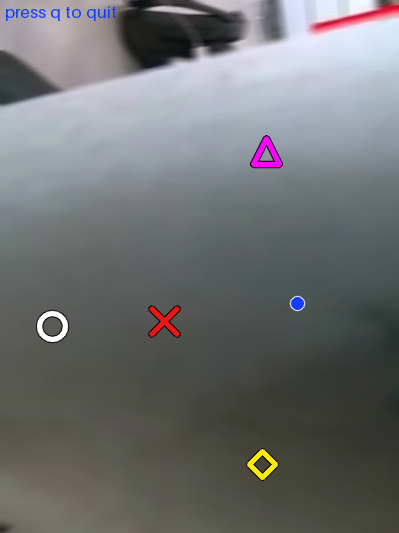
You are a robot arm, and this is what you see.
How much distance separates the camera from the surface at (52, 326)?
Around 6 cm.
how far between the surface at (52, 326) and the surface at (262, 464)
Around 3 cm.
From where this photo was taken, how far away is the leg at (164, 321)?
Around 5 cm.
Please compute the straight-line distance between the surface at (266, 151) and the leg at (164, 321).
Around 2 cm.
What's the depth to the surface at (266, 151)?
Around 5 cm.
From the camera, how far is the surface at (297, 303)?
Around 5 cm.
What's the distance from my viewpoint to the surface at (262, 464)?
Around 5 cm.
